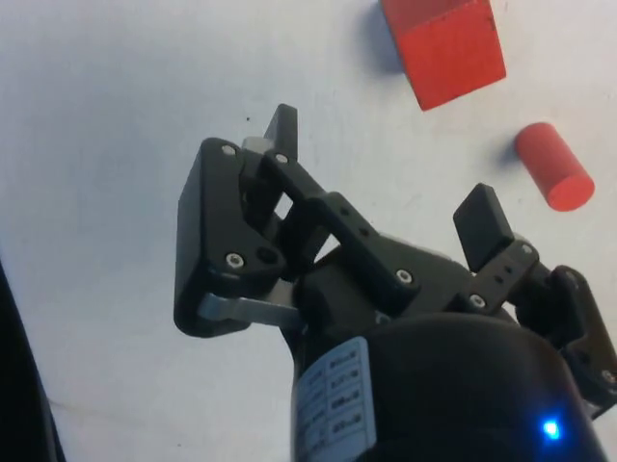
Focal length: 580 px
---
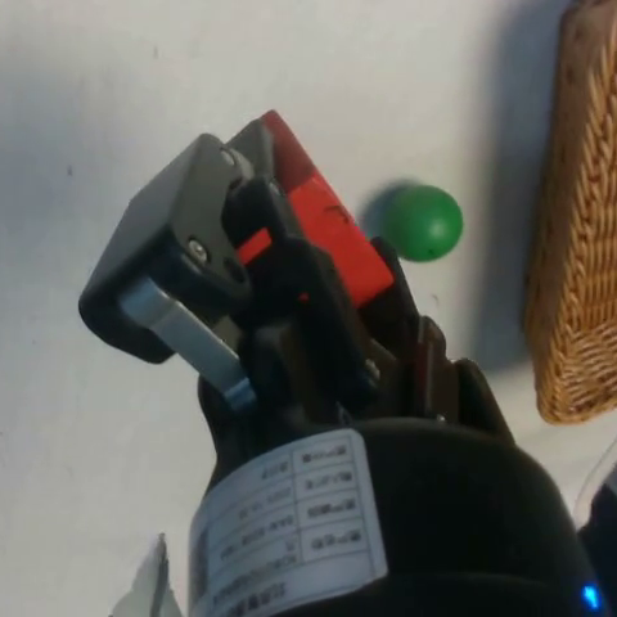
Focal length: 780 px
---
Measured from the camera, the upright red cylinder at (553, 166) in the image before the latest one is 370 mm away.
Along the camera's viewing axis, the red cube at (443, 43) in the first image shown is 305 mm out.
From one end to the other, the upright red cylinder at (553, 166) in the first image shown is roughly 67 mm.
